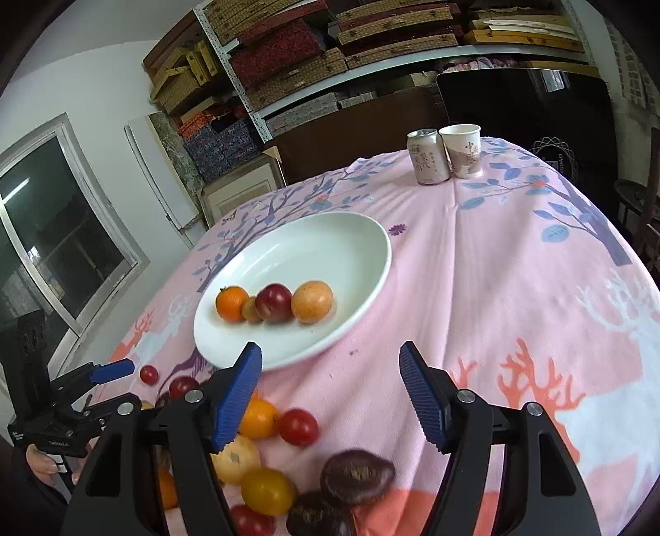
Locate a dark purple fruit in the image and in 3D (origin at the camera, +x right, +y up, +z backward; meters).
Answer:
(356, 476), at (0.014, -0.113, -0.114)

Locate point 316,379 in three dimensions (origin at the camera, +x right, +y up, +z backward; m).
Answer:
(-0.013, -0.083, -0.205)

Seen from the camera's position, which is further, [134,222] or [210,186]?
[210,186]

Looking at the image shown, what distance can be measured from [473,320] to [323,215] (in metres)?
0.26

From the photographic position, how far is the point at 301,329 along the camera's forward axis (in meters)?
0.25

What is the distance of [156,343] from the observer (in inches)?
14.08

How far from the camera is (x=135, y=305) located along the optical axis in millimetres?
1078

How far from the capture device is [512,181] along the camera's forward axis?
289mm

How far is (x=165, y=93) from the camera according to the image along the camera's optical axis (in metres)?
1.04

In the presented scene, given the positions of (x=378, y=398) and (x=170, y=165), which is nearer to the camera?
(x=378, y=398)

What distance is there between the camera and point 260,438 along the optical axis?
16.9 cm

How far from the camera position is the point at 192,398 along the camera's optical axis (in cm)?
6.8

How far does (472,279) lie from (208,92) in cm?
183.4

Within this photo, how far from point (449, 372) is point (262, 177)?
1.35m

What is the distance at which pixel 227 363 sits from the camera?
0.718ft

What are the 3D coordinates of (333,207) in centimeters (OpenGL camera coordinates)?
(0.2, 13.8, -46.4)

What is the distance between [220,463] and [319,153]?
1286 millimetres

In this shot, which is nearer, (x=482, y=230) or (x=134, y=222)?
(x=482, y=230)
